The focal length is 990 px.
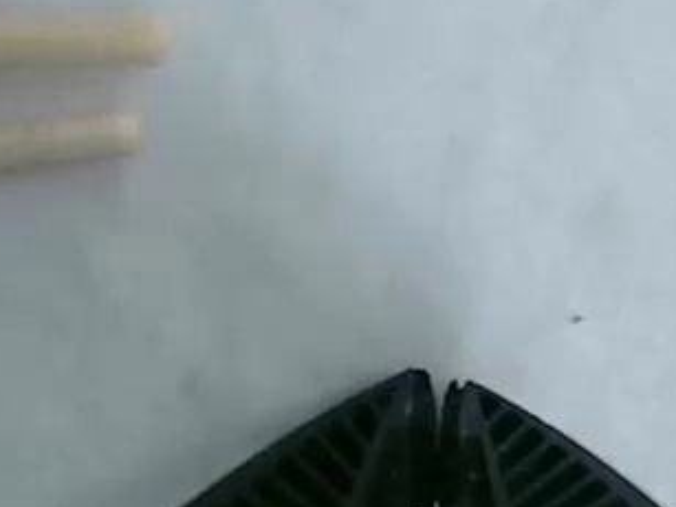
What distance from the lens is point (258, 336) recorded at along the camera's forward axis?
141mm

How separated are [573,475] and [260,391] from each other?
0.051 m

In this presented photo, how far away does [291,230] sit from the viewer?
0.139 metres

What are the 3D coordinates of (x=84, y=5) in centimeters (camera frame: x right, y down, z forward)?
(-3.2, -3.1, 13.2)

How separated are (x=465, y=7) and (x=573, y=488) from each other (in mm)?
69

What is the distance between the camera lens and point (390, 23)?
13.6 cm

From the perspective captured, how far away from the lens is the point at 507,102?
140 millimetres

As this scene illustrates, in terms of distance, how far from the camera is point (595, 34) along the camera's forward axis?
140 millimetres

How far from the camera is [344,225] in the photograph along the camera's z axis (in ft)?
0.458

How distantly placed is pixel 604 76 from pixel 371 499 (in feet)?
0.233

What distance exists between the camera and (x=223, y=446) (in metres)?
0.142

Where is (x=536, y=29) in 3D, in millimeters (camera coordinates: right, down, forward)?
(28, -32, 139)

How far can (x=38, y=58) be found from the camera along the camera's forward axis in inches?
5.11

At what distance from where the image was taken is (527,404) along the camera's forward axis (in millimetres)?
146

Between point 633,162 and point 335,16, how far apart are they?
0.158 feet

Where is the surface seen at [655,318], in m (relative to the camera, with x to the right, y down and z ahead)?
(0.048, 0.010, 0.147)

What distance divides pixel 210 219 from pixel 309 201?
0.044ft

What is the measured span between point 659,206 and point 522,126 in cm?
2.5
